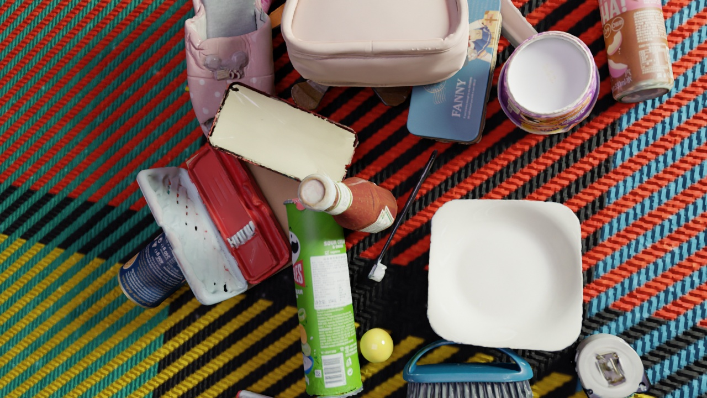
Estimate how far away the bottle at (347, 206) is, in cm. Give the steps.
Edges: (298, 185), (395, 217)
Actual span: about 11.0 cm
Apparent span = sqrt((395 - 298)^2 + (217 - 185)^2) = 102 px
Focal length: about 510 px
Depth = focal length * actual span / apparent span = 510 * 11.0 / 102 = 55.0 cm
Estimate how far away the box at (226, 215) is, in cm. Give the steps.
Edges: (202, 147), (266, 278)
Actual span: about 18.9 cm
Apparent span = sqrt((266 - 202)^2 + (278 - 147)^2) = 146 px
Depth = focal length * actual span / apparent span = 510 * 18.9 / 146 = 66.0 cm
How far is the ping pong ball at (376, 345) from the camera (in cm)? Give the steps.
Edges: (376, 327), (376, 363)
Actual span: about 4.3 cm
Apparent span = 363 - 327 = 36 px
Depth = focal length * actual span / apparent span = 510 * 4.3 / 36 = 60.9 cm
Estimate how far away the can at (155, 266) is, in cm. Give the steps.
Edges: (121, 290), (172, 248)
Actual span: about 9.0 cm
Apparent span = sqrt((172 - 121)^2 + (290 - 248)^2) = 66 px
Depth = focal length * actual span / apparent span = 510 * 9.0 / 66 = 69.5 cm
